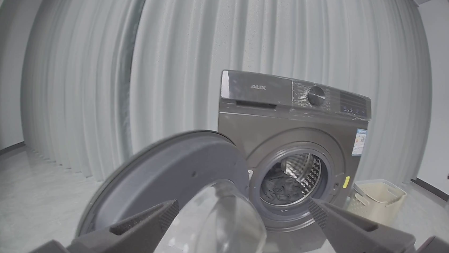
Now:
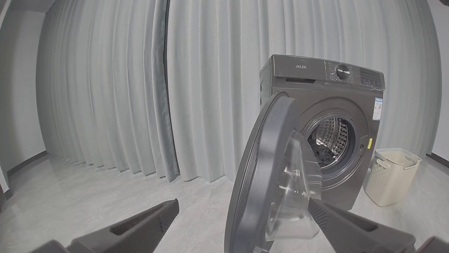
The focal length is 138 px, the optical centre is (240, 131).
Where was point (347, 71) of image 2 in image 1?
[322, 95]
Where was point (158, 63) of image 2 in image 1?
[124, 69]
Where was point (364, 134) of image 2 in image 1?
[340, 172]
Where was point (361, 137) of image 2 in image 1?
[335, 175]
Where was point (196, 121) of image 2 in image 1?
[157, 135]
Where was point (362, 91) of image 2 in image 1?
[341, 120]
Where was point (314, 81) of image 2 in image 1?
[274, 106]
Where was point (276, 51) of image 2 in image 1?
[251, 65]
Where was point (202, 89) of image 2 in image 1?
[163, 102]
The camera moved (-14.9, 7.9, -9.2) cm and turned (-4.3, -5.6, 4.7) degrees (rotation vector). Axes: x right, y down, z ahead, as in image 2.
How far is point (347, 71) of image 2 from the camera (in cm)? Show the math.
In image 1: (322, 95)
Lens distortion: too large to triangulate
Depth: about 44.3 cm
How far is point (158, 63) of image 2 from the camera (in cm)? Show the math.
In image 1: (124, 69)
Lens distortion: too large to triangulate
Depth: about 83.6 cm
